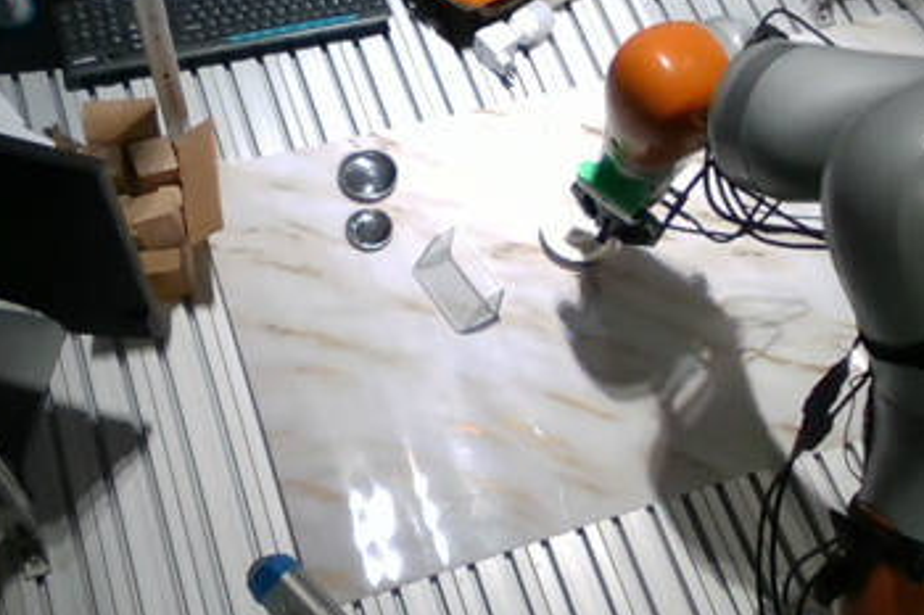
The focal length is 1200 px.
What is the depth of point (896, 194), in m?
0.808
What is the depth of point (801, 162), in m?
0.980
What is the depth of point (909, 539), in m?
0.940
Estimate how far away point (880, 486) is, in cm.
96.3
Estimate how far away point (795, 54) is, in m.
0.996
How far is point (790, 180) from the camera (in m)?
0.997
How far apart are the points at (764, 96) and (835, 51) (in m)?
0.069
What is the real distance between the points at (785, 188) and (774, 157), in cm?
3.7
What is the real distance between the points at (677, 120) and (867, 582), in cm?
46.2
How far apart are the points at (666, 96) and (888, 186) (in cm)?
36.1
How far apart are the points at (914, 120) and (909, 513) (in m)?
0.313
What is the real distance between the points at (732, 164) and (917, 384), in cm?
25.8
